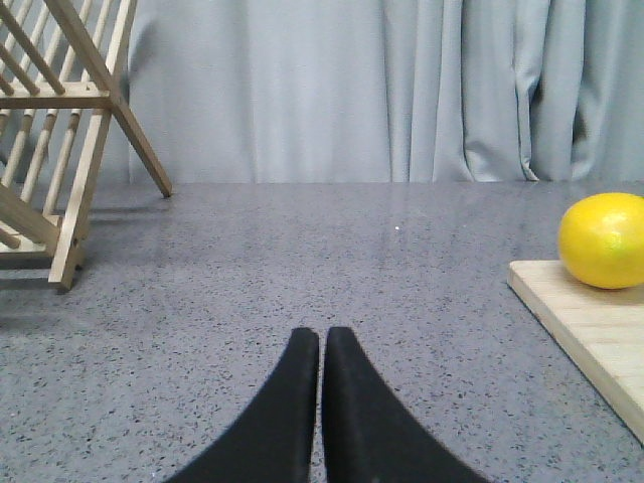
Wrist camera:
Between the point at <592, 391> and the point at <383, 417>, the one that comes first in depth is the point at <383, 417>.
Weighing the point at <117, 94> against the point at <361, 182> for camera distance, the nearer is the point at <117, 94>.
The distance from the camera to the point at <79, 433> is 9.6 inches.
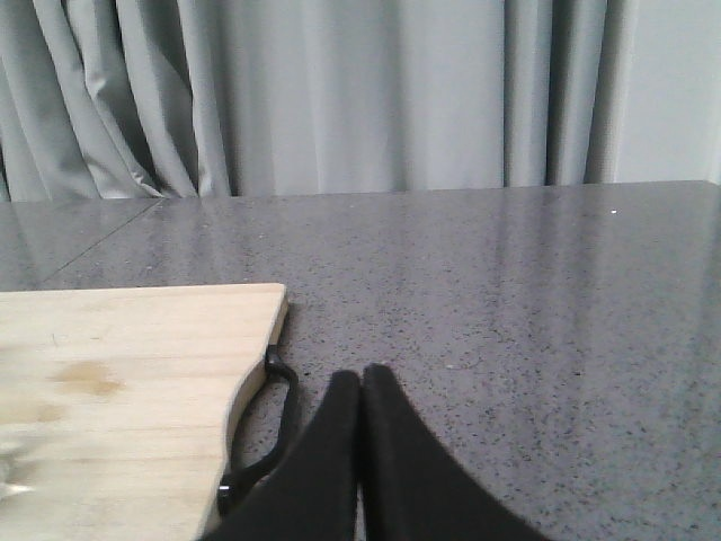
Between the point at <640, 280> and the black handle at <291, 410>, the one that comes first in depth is the black handle at <291, 410>.
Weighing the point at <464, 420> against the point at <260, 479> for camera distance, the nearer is the point at <260, 479>.
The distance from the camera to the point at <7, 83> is 25.7 inches.
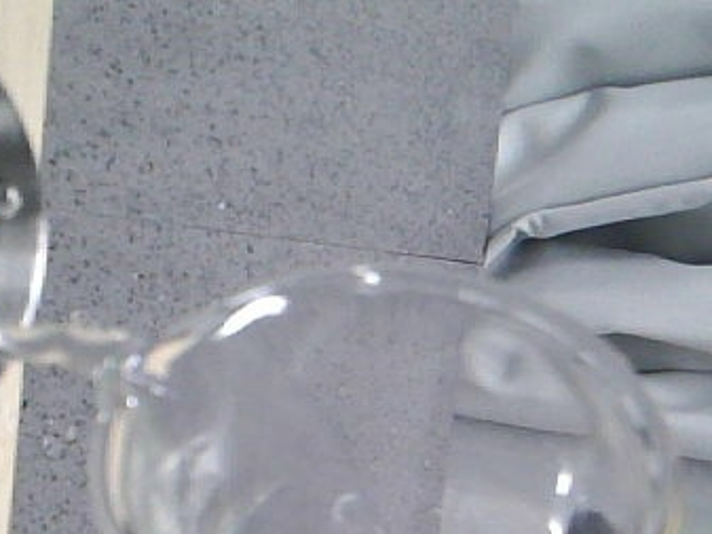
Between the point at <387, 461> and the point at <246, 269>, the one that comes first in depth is the point at <387, 461>.
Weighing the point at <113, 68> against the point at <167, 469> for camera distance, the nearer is the point at <167, 469>.
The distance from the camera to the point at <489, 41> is 21.5 inches.
